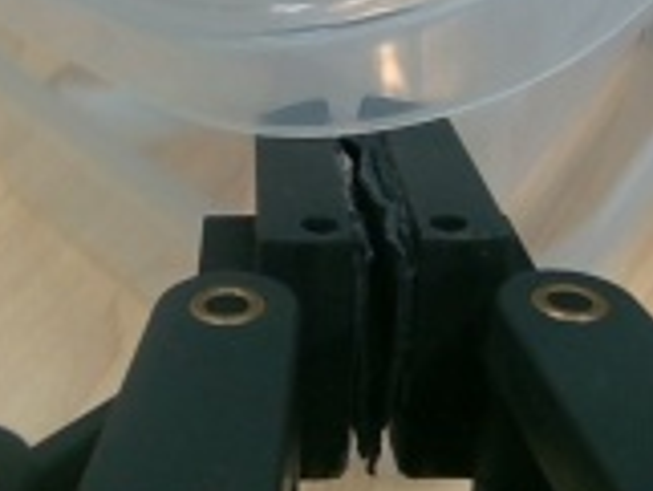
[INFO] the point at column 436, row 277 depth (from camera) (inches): 3.5
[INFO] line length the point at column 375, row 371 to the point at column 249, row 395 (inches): 1.2
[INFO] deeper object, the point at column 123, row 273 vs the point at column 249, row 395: point at column 123, row 273
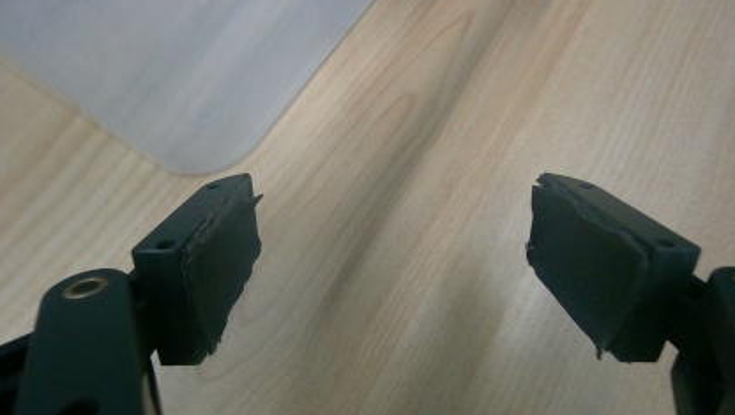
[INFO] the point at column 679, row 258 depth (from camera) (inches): 2.5
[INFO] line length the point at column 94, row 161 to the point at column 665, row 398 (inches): 8.6
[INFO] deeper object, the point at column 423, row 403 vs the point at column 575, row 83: point at column 575, row 83
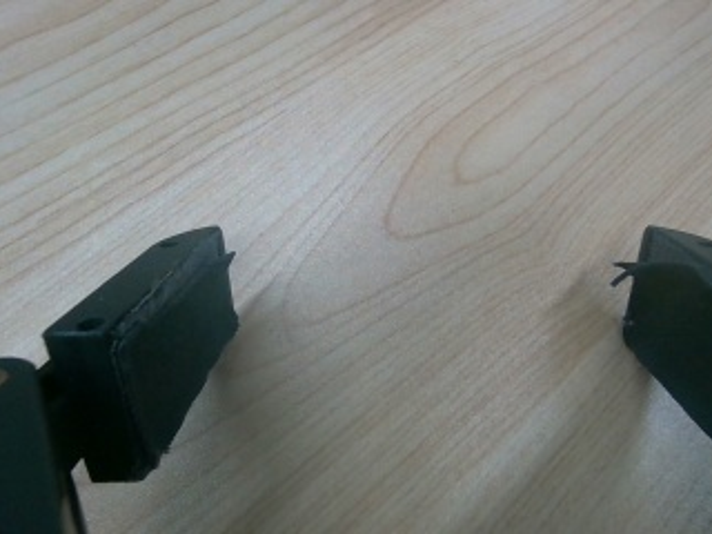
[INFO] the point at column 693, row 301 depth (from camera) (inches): 2.9
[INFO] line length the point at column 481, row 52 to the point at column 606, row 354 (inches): 3.5
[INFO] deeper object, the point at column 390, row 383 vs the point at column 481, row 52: point at column 481, row 52
